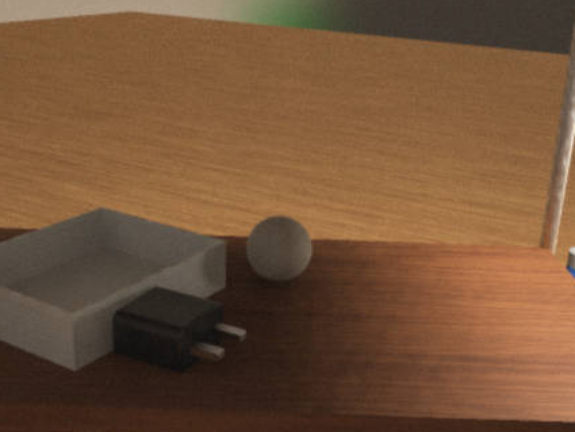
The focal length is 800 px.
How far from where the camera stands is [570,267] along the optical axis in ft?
2.85

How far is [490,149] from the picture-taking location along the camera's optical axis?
8.507 feet

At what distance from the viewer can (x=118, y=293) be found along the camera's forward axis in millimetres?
398

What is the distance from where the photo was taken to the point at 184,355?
0.38 metres

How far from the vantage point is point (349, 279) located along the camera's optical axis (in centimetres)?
50.0

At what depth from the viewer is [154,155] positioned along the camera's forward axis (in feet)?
7.73

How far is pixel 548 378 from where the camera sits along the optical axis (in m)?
0.40

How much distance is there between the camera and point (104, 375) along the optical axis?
1.244 feet

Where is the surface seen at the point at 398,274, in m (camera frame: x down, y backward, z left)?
(0.037, -0.512, -0.070)

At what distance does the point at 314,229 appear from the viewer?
5.944 ft

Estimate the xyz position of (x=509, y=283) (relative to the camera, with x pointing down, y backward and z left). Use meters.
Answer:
(0.042, -0.505, -0.139)
